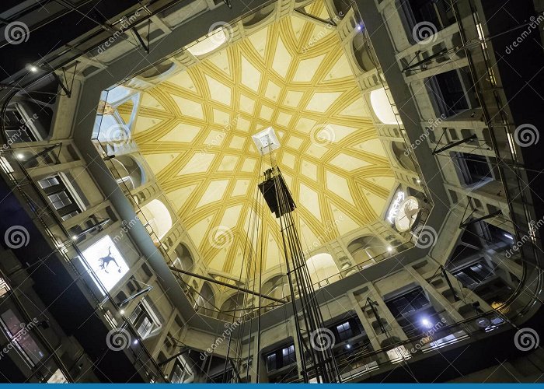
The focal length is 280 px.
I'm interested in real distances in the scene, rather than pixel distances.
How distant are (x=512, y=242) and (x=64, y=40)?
720 inches

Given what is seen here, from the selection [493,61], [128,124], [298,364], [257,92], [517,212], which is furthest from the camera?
[257,92]

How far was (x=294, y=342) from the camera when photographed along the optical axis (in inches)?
581

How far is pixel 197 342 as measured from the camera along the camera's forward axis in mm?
15828

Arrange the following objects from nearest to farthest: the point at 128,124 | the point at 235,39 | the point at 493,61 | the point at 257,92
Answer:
the point at 493,61 < the point at 235,39 < the point at 128,124 < the point at 257,92

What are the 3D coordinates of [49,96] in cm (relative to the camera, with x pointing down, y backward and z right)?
(-407, -1177, -921)

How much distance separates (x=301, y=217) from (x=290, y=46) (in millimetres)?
14280

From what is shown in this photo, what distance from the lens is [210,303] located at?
1978cm

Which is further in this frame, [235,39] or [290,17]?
[290,17]

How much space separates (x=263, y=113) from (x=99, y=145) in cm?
1549

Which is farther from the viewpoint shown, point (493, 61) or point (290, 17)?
point (290, 17)

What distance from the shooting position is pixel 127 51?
38.4 feet

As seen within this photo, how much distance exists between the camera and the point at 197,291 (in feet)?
61.0

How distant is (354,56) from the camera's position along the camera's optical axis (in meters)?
16.8

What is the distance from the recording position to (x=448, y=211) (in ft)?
48.3

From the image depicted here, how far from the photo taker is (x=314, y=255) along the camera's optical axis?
22.3 metres

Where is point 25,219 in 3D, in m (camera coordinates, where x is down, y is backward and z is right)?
(0.81, -9.45, -8.20)

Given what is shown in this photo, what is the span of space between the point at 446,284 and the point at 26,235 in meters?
17.1

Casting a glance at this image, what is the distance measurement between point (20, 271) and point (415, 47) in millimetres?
16571

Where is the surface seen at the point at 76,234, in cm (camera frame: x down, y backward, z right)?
(167, -1187, -815)

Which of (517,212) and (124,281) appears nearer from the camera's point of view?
(517,212)

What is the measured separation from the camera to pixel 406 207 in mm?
18469

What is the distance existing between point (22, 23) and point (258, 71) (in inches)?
682
